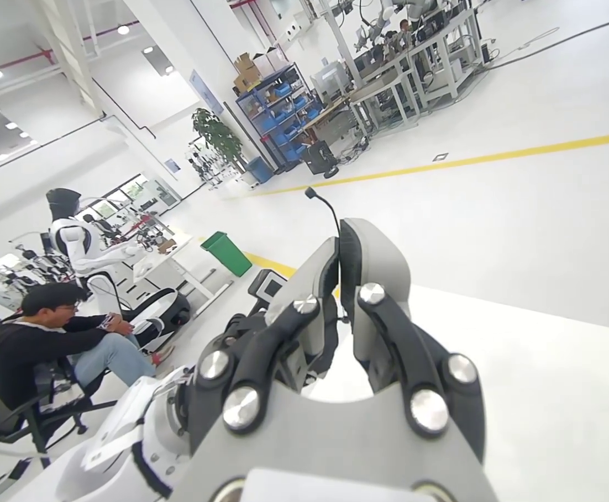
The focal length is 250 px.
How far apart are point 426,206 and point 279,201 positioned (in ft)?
8.711

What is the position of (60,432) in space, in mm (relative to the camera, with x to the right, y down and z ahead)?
(-1978, 1487, 2436)

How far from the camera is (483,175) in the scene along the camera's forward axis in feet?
5.320

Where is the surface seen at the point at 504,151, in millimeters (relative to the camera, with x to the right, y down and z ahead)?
(1551, -771, 1659)

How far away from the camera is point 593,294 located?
80.6 cm

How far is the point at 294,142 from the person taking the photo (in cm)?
497.4

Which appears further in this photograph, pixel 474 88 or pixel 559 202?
pixel 474 88

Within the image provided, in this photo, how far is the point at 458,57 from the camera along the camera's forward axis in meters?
3.006

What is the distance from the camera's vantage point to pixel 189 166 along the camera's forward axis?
6.709m

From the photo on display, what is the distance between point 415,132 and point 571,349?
3.365 m

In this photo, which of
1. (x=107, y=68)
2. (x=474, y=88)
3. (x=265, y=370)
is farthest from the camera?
(x=107, y=68)

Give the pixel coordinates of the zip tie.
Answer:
(311,194)

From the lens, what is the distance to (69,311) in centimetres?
175.4

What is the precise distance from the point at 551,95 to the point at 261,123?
4.563 m

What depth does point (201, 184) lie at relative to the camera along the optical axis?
677.6cm

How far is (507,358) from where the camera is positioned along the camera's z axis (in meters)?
0.332

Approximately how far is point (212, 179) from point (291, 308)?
7.095 meters

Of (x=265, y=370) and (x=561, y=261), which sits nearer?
(x=265, y=370)
